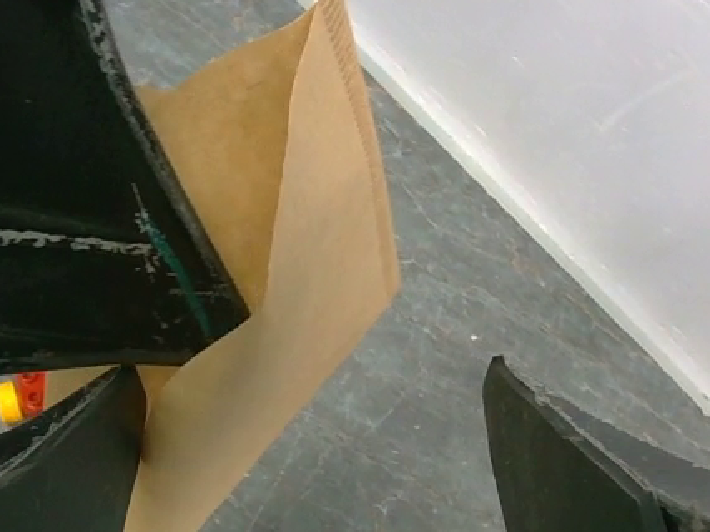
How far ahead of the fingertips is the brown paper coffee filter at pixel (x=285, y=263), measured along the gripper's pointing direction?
0.017 meters.

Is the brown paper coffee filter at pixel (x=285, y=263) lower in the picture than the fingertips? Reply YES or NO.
NO.

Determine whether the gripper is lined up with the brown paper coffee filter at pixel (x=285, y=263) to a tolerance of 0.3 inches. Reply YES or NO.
NO.

